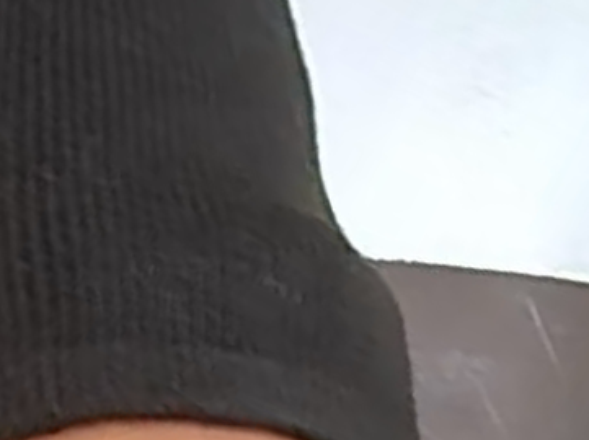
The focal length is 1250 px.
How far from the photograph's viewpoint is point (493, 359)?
22.8 cm

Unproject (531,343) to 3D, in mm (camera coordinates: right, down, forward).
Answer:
(44, 23, 229)

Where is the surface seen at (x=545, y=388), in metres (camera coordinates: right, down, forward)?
(0.046, 0.031, 0.224)

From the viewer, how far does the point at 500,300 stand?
0.772 feet

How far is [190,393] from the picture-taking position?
0.446 ft

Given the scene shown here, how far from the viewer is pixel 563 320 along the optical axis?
9.11 inches

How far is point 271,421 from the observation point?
0.453 feet

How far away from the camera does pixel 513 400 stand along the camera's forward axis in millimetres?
223

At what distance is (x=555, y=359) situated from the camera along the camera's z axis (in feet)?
0.74

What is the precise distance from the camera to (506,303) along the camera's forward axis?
9.23 inches

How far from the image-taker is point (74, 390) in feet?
0.44

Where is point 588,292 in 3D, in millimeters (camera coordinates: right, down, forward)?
(55, 14, 233)
